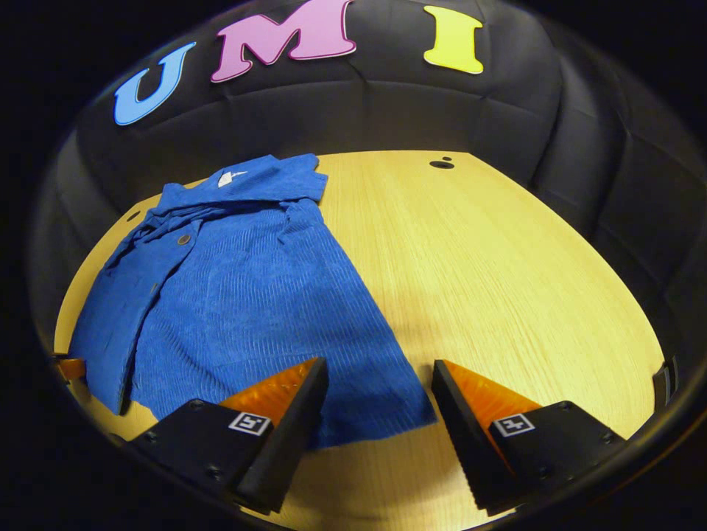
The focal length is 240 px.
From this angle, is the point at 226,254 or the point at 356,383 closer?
the point at 356,383

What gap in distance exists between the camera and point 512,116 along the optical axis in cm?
41.8

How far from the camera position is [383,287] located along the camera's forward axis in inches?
8.14

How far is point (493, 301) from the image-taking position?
0.180 m

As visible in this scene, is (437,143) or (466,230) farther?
(437,143)

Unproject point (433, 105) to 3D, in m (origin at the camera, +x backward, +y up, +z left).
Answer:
(-0.431, 0.450, -0.183)

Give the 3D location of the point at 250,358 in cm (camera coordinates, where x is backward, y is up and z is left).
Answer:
(-15.3, -7.7, 8.0)

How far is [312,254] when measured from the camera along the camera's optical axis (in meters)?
0.232

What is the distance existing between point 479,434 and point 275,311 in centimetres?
17.3

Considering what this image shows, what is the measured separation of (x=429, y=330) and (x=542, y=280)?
0.475ft

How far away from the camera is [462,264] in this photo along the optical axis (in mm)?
219

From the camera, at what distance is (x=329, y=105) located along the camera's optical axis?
1.417ft

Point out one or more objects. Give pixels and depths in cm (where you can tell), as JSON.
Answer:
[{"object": "garment", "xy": [249, 302], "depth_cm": 19.3}, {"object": "folded sleeve", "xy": [117, 310]}]

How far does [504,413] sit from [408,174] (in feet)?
1.461

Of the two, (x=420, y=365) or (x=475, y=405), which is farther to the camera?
(x=420, y=365)

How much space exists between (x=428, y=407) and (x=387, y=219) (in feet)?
0.795

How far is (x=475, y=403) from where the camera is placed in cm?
8.1

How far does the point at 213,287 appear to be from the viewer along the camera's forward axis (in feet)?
0.673
